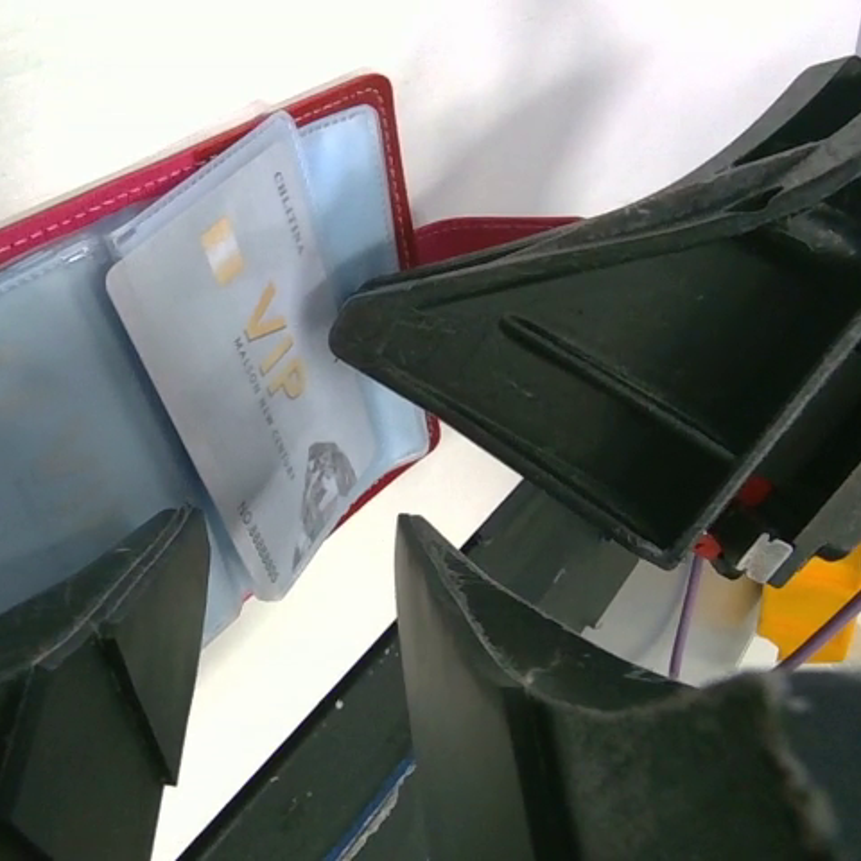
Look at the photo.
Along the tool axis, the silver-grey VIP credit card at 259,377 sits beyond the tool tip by 3 cm.
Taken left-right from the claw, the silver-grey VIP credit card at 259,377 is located 1 cm left.
